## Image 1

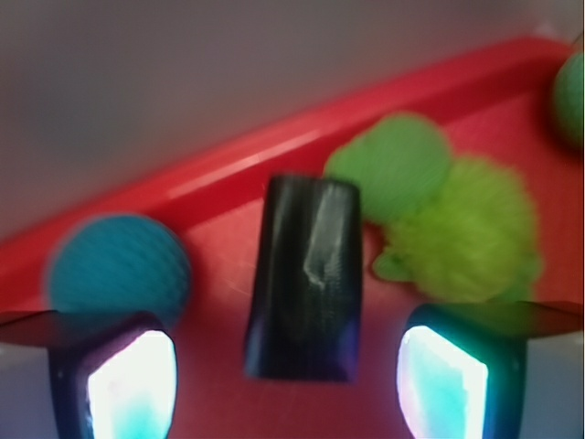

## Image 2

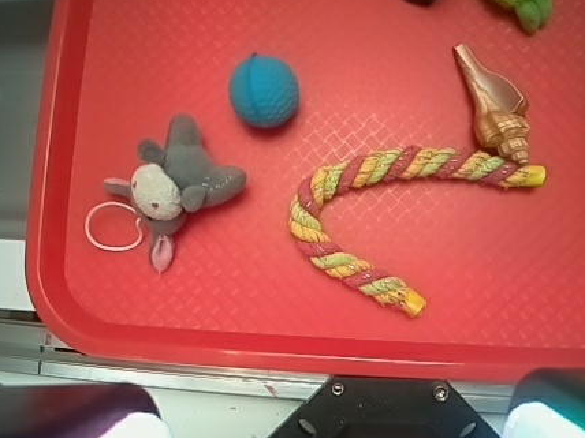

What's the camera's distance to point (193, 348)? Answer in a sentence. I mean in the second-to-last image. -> Point (193, 348) sits 10.9 centimeters from the camera.
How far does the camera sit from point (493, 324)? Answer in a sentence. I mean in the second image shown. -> Point (493, 324) lies at roughly 25.5 centimeters from the camera.
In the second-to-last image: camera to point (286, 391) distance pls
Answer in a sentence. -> From the lens, point (286, 391) is about 10.6 centimeters away.
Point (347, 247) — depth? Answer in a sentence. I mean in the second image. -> The distance from the camera to point (347, 247) comes out to 26.7 centimeters.
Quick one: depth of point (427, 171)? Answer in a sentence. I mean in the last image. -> The camera is separated from point (427, 171) by 26.0 centimeters.
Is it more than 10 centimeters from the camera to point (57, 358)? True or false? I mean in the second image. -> True.
